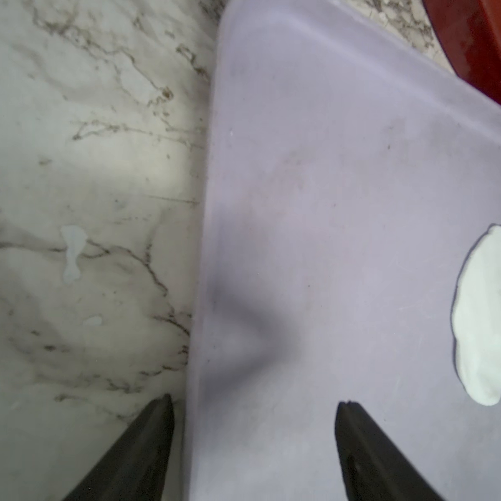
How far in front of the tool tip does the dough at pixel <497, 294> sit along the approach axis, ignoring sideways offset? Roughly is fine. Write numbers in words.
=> Ten centimetres
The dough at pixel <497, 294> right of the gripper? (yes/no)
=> Yes
